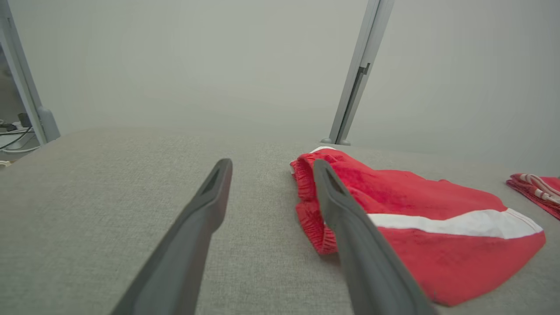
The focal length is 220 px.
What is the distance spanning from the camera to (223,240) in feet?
0.700

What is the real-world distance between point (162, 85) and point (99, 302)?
0.635m

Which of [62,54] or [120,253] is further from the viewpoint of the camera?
[62,54]

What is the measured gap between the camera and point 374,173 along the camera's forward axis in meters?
0.256

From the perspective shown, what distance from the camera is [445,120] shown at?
0.733 meters

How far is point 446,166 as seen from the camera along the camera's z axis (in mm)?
425

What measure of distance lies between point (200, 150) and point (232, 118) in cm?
37.6

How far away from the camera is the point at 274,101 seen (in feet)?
2.263

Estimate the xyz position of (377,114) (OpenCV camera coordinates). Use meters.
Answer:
(0.335, -0.119, 0.725)

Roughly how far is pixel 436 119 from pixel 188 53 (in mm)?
837

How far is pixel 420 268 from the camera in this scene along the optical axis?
18.0 cm

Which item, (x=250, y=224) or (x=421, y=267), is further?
(x=250, y=224)

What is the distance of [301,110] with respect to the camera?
2.318ft

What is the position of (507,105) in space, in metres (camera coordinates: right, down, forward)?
(0.791, -0.152, 0.705)

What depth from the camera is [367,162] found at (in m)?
0.388

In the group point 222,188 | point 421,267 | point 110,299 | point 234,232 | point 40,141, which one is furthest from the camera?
point 40,141

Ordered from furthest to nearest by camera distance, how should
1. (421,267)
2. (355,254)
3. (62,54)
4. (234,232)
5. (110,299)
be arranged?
(62,54) → (234,232) → (421,267) → (110,299) → (355,254)

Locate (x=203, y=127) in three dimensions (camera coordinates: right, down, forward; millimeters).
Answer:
(-258, -75, 731)

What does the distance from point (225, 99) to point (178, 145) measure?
1.160 ft

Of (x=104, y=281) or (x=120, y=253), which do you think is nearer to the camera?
(x=104, y=281)

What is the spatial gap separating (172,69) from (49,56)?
14.85 inches

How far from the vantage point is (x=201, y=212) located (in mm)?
75

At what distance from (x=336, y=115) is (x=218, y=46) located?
42.3 cm
